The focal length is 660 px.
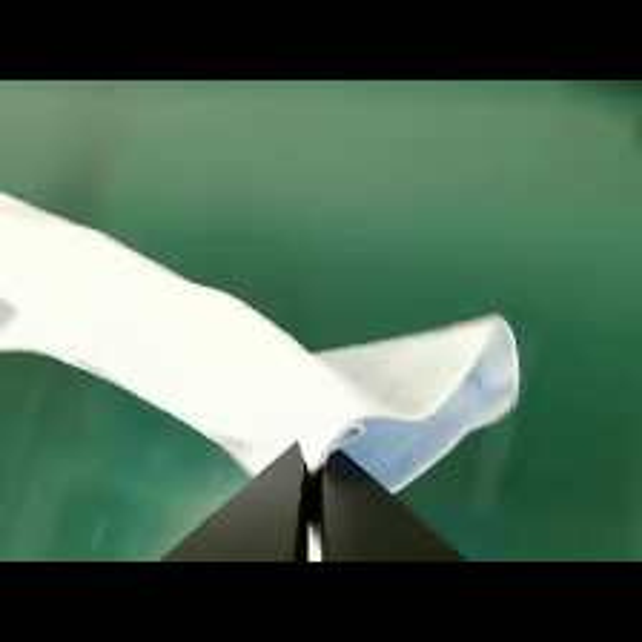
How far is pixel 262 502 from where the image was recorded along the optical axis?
0.126 metres

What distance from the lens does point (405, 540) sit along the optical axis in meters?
0.111

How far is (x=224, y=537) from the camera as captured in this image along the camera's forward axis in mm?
112

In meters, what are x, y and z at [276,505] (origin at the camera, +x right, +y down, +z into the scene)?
(0.000, 0.028, 0.125)

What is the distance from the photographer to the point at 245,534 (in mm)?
113

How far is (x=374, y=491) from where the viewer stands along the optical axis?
0.133 m

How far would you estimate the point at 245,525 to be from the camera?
0.117 meters

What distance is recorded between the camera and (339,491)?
0.440 ft

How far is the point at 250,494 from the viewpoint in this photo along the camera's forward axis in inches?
5.12

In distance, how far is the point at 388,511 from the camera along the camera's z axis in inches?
4.80
